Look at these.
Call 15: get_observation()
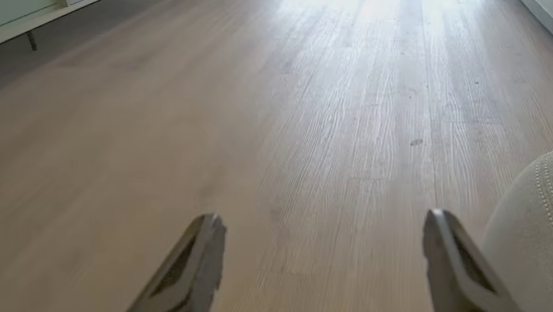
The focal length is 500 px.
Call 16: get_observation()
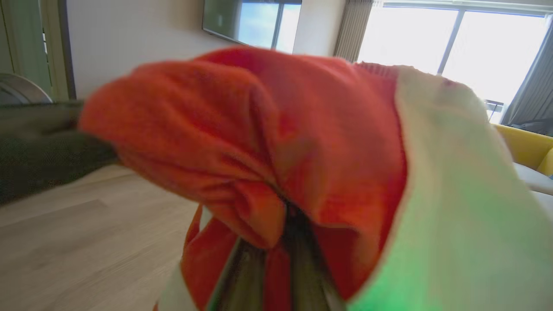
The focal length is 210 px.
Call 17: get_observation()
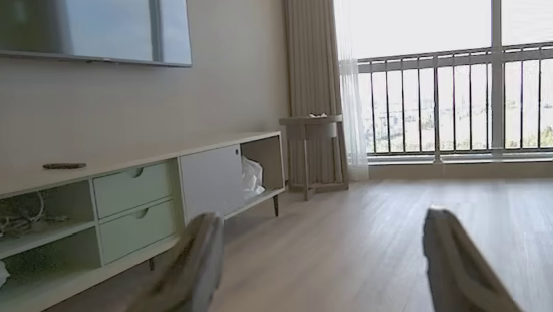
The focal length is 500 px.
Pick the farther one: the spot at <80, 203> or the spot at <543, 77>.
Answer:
The spot at <543, 77>.
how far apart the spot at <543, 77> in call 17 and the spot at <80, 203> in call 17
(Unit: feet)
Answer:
Around 10.1 ft.
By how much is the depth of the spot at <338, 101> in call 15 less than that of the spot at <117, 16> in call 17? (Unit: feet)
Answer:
2.3 ft.
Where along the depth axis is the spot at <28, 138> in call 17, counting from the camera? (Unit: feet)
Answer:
Around 5.9 ft.
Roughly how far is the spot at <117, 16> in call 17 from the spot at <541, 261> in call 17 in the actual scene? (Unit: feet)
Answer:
Around 6.3 ft.
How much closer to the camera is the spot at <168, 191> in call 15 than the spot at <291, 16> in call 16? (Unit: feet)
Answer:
3.6 ft.
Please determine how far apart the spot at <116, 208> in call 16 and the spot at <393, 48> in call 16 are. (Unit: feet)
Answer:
Around 12.5 ft.
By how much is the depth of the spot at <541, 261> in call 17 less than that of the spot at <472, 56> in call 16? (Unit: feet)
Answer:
3.1 ft.
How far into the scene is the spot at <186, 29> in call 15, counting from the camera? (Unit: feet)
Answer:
Around 6.9 ft.
